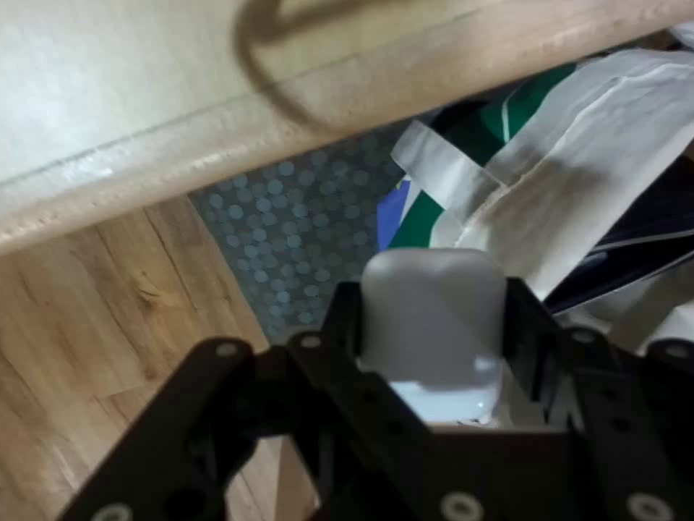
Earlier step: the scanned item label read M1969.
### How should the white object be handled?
Keep a steady, gentle grip on its sides, since its surface looks smooth and could slip.

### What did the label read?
The label read M1969.

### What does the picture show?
A black gripper holds a smooth white object beside a pale wooden surface edge, with a white and green fabric-like item, a dotted grey mat and a wood-look floor below.

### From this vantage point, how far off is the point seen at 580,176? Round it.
Close to 24 cm.

